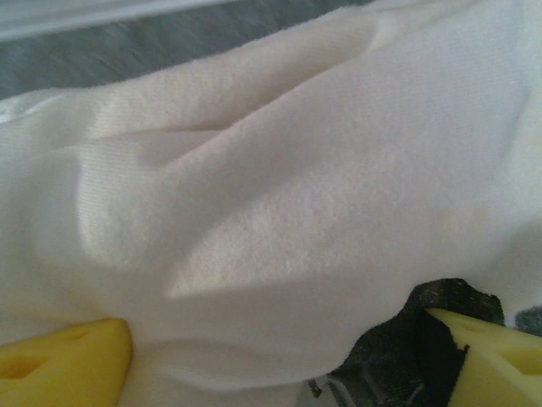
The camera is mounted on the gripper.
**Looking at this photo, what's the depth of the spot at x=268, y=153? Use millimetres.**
86 mm.

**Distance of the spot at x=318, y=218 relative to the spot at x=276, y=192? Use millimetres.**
13 mm.

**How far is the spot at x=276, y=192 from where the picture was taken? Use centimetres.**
8.8 cm.

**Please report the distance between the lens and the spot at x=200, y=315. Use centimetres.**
8.7 cm.

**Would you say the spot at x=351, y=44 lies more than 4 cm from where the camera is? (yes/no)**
Yes.

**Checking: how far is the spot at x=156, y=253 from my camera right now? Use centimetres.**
8.5 cm.

